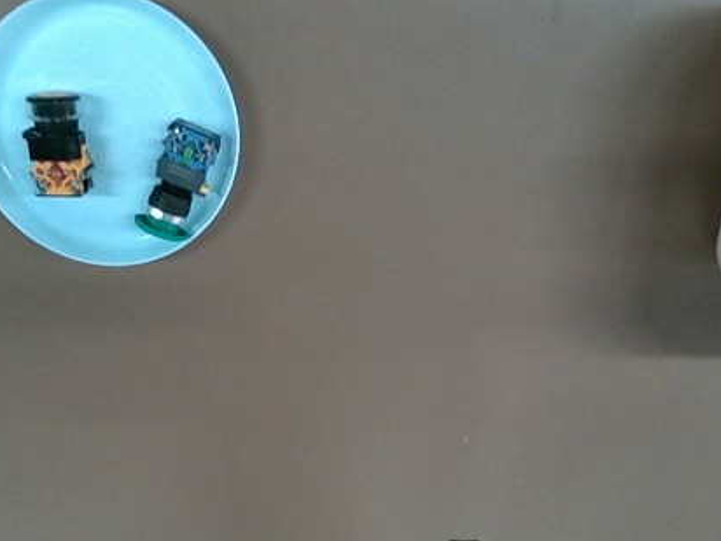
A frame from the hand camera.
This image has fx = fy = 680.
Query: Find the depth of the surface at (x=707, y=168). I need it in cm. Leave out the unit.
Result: 51.0
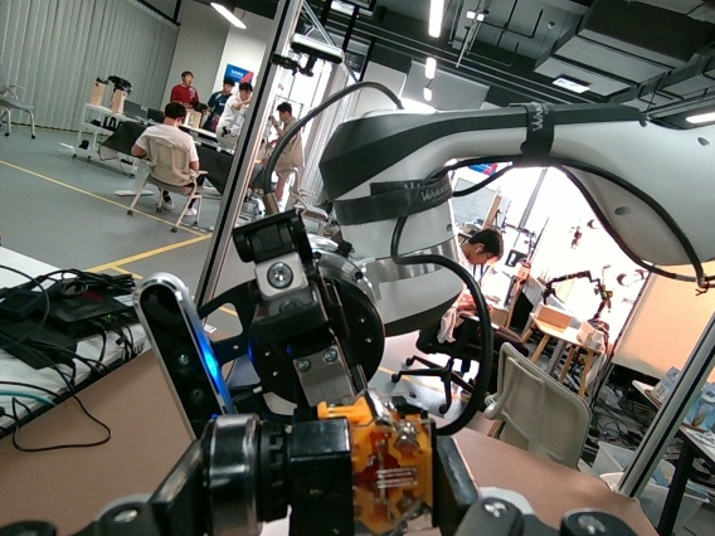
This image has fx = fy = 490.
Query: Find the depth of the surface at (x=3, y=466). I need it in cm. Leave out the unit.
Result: 65.9
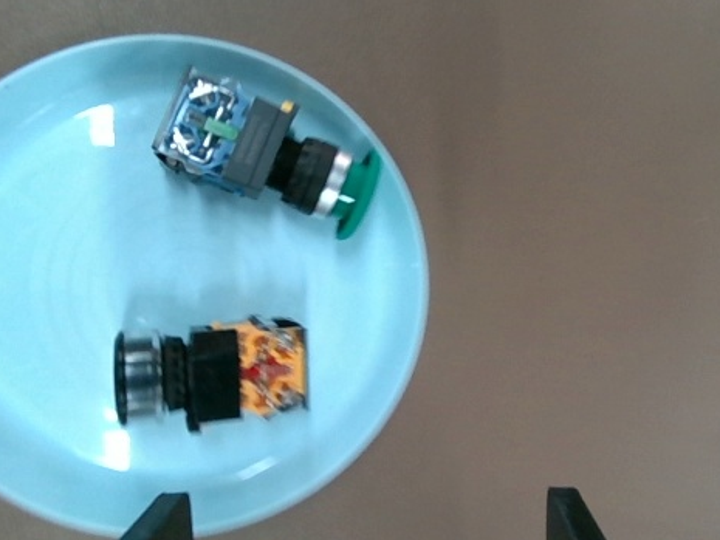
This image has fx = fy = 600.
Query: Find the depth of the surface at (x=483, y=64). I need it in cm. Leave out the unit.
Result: 27.2
